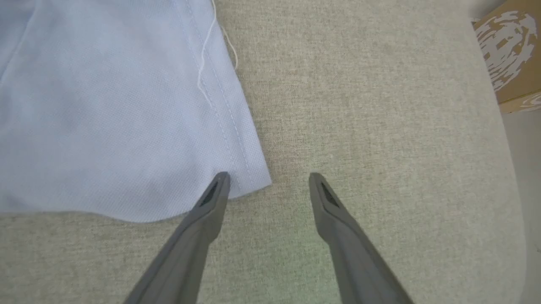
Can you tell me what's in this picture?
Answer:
Two dark gripper fingers reach over a beige, woven-looking surface where a pale bluish-white cloth with a loose thread lies, and part of a brown patterned object shows in the top right corner.
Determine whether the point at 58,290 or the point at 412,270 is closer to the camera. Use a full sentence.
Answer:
Comparing the point at 58,290 with the point at 412,270, the nearer to the camera is the point at 58,290.
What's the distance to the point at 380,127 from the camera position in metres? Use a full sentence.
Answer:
The z-distance from the camera to the point at 380,127 is 0.132 metres.
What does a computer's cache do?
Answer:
A cache keeps recently or often used data close at hand so the computer can get to it faster.
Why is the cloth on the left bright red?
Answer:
It isn't red; the cloth is a pale bluish white.
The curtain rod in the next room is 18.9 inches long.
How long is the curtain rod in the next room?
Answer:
The curtain rod in the next room is 18.9 inches long.
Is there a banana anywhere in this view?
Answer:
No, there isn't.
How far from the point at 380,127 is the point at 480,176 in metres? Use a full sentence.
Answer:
From the point at 480,176 to the point at 380,127 it is 0.092 metres.
